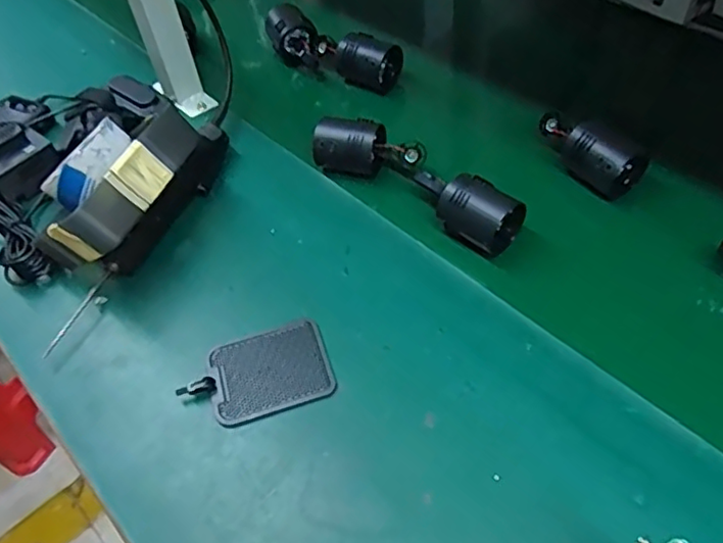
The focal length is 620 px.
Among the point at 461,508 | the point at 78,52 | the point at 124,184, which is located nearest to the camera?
the point at 461,508

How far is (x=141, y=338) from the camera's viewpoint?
1.823 ft

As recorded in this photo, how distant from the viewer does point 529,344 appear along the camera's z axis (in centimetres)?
51.7

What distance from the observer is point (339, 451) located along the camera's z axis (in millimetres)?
464

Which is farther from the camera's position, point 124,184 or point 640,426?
point 124,184

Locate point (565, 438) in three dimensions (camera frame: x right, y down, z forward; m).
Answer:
(0.153, 0.125, 0.466)

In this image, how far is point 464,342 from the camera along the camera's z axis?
0.524 metres

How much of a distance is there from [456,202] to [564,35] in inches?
23.62

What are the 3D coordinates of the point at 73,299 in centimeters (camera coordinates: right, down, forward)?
(-26.6, 2.6, 57.1)

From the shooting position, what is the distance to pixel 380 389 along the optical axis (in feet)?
1.626

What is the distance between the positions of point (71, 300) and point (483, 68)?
86.3 centimetres

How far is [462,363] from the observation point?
20.15 inches

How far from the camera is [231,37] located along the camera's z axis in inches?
71.20

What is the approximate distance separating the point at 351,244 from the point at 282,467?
23.4 cm

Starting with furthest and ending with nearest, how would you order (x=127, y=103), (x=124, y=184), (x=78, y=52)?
1. (x=78, y=52)
2. (x=127, y=103)
3. (x=124, y=184)

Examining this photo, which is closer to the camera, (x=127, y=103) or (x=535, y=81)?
(x=127, y=103)

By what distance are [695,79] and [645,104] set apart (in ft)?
0.242

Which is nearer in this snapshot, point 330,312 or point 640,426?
point 640,426

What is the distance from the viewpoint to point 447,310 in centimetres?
54.8

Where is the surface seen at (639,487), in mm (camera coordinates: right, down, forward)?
(196, 152, 436)

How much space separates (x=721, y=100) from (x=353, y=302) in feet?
2.338

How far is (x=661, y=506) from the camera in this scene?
425mm

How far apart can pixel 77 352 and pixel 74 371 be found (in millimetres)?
17
